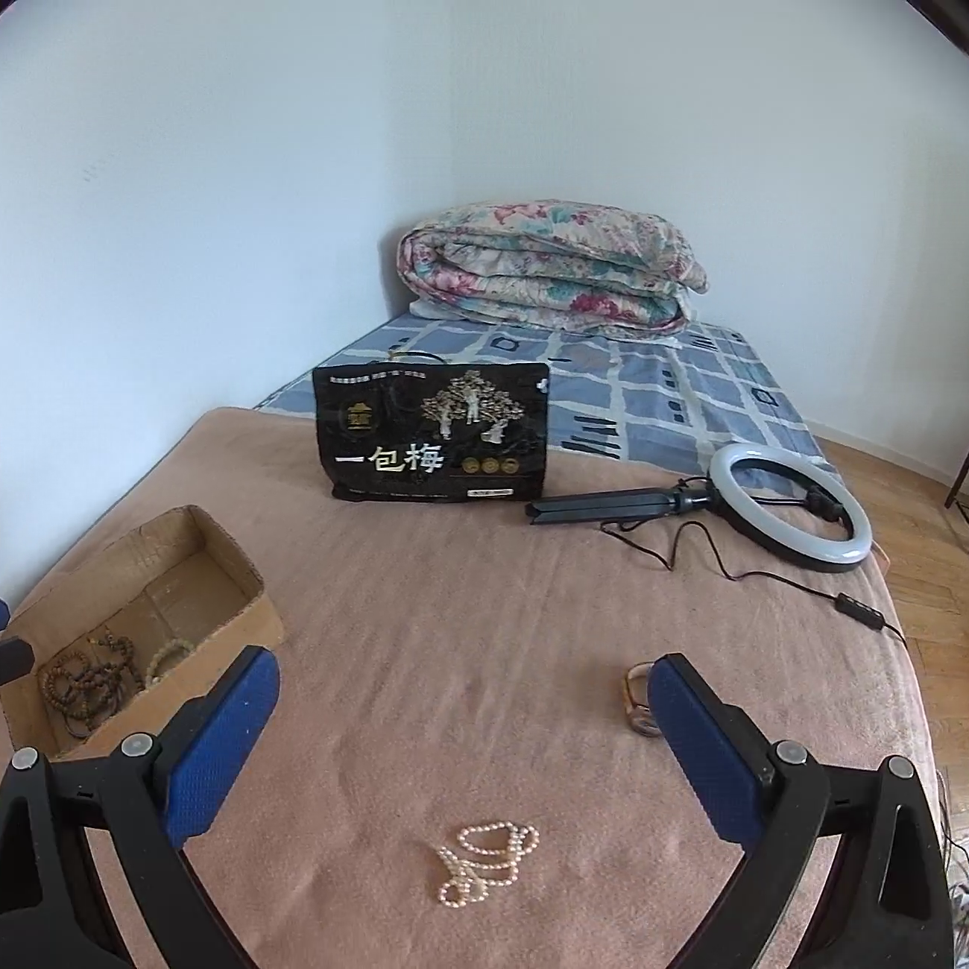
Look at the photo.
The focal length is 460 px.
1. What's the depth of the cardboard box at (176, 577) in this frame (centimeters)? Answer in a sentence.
The cardboard box at (176, 577) has a depth from the camera of 38.8 cm.
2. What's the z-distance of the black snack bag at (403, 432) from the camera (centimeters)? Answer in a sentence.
The depth of the black snack bag at (403, 432) is 45.3 cm.
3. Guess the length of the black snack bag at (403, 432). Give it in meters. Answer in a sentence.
The true length of the black snack bag at (403, 432), not its pixel size, is 0.232 m.
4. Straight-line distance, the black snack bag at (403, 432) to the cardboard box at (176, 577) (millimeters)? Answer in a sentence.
The distance separating the black snack bag at (403, 432) and the cardboard box at (176, 577) is roughly 273 mm.
